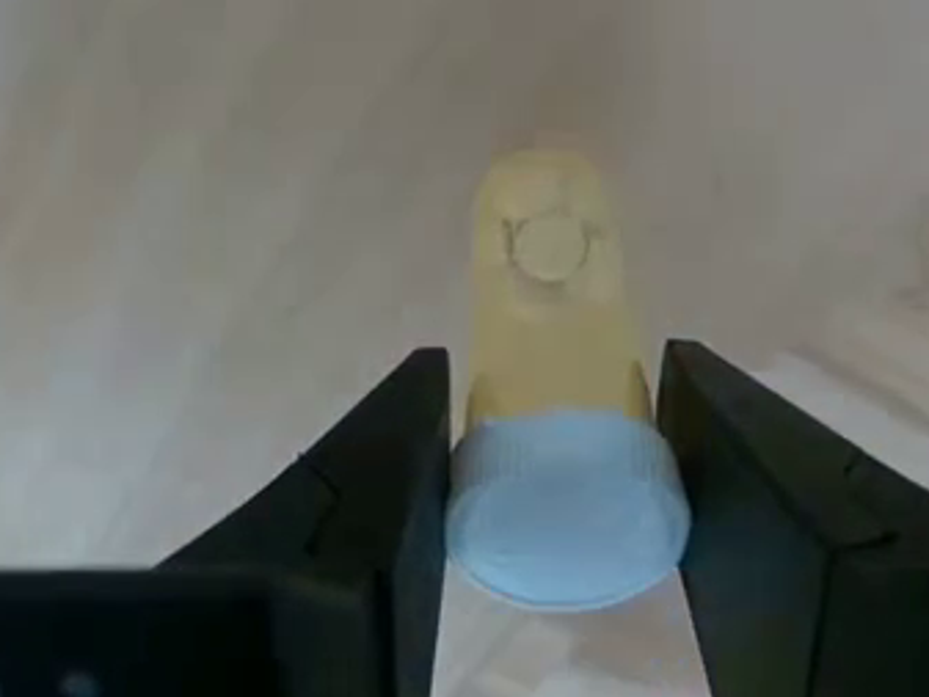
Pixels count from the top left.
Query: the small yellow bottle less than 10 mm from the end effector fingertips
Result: No
